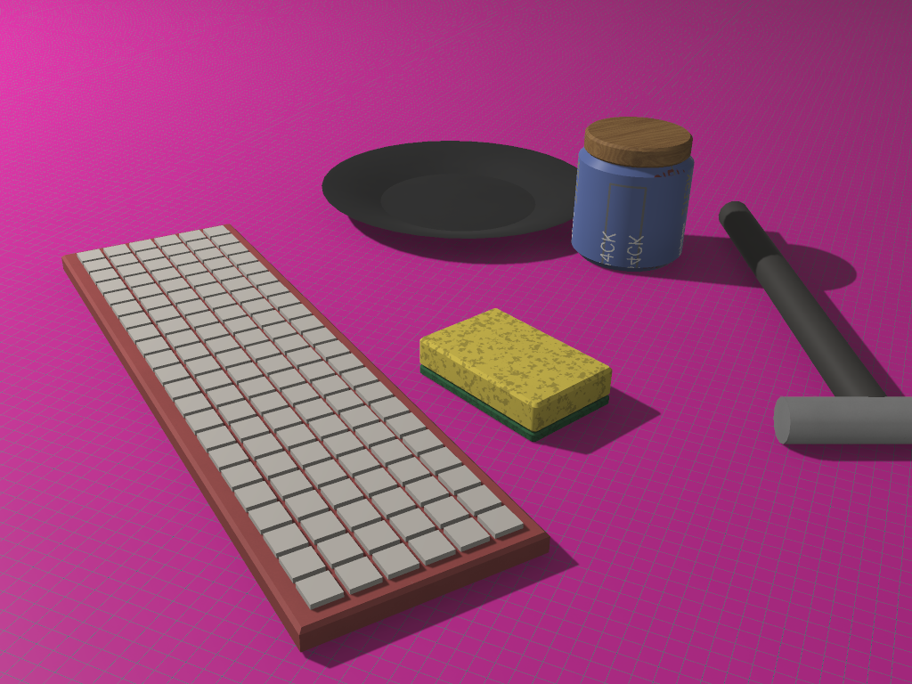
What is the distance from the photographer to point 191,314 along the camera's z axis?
0.676m

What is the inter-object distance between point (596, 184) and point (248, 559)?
0.406 metres

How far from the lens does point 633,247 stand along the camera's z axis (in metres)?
0.769

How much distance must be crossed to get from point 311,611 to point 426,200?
0.508 meters

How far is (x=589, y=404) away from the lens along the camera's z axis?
60.9cm

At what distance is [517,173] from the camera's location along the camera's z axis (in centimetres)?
94.4

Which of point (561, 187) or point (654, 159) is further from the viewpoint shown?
point (561, 187)

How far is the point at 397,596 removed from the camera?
457mm

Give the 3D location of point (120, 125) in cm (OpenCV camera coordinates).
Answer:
(-34.8, -22.5, 106.9)

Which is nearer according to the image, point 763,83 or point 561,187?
point 561,187

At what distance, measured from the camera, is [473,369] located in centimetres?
60.5

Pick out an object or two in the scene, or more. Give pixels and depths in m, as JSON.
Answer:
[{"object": "keyboard", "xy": [297, 436], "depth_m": 0.554}, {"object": "sponge", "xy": [516, 373], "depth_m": 0.600}]

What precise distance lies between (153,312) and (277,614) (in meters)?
0.284

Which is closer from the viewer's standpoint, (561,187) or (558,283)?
(558,283)

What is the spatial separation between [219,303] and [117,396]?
0.103m

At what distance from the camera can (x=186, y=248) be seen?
0.764 meters

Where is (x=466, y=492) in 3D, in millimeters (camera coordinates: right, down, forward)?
(5, 75, 515)

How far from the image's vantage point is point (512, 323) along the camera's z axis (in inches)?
25.73
